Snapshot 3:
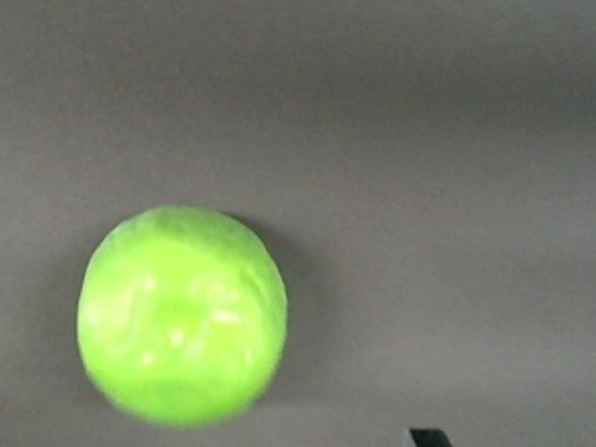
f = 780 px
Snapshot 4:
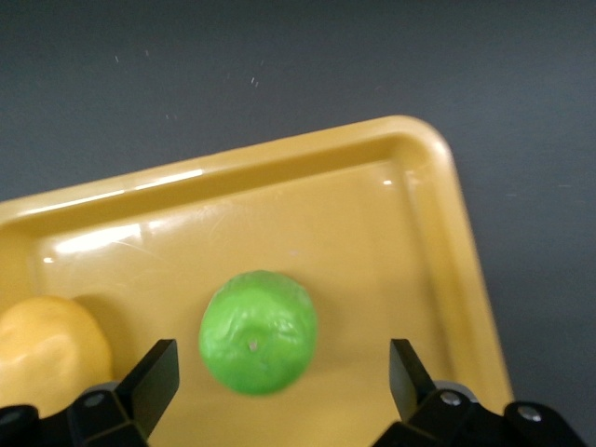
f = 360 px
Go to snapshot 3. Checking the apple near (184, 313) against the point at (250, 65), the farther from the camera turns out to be the point at (250, 65).
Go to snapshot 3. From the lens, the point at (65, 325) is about 0.302 m away.
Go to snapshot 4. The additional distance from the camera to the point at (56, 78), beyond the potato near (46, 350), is 0.061 m.
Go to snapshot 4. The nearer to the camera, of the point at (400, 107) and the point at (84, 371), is the point at (84, 371).
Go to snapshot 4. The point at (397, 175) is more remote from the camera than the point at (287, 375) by 0.079 m.
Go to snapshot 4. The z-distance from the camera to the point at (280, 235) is 0.267 m.
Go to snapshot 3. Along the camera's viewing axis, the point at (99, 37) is 0.294 m out.
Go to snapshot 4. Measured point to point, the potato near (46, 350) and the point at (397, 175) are 0.255 m apart.
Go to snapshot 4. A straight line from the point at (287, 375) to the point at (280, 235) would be 0.106 m long.
